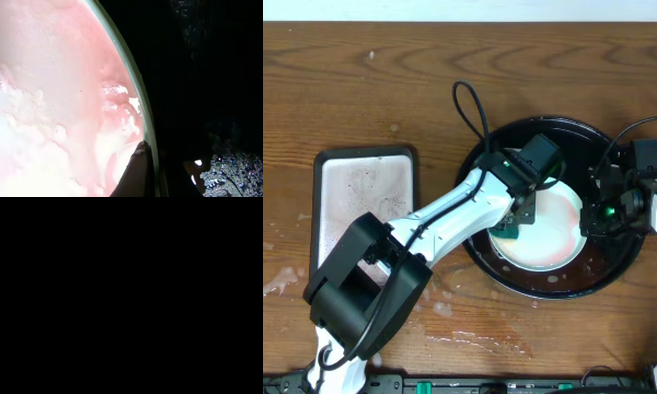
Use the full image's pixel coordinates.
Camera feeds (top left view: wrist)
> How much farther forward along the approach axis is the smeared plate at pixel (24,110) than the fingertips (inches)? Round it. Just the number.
1
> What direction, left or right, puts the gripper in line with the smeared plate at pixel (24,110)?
left
